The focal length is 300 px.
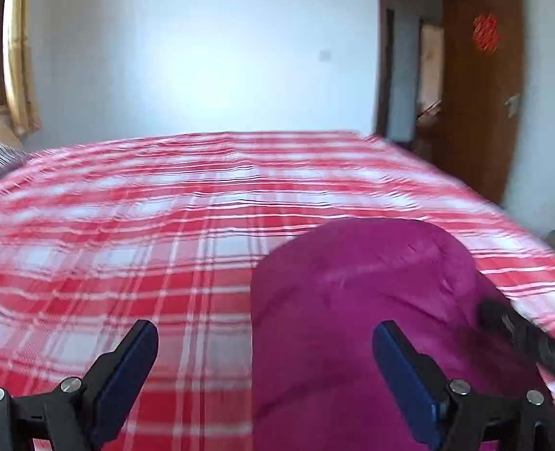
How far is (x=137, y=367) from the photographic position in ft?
0.286

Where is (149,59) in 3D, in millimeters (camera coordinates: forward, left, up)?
(1773, 897, 1206)

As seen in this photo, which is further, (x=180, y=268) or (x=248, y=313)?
(x=180, y=268)

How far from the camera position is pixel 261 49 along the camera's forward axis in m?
1.880

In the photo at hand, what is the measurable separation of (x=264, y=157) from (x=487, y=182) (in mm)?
2006

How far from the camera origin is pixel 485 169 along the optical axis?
1.922 meters

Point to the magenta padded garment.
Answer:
[358,319]

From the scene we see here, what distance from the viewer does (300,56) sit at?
1936 millimetres

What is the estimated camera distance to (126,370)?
0.259 feet

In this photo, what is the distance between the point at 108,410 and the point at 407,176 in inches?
31.86

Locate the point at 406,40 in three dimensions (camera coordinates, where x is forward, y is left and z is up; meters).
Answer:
(3.402, -1.859, 2.649)

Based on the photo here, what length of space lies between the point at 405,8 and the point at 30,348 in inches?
191.36

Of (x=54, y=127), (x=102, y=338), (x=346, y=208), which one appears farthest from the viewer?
(x=54, y=127)

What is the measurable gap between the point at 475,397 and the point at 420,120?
4725 mm

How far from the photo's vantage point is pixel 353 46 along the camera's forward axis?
6.352 feet

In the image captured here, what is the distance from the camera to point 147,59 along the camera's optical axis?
1.768m

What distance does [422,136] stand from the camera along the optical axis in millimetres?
3900

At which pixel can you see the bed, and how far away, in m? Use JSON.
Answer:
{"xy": [116, 247], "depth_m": 0.403}

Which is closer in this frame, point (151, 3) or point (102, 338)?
point (102, 338)
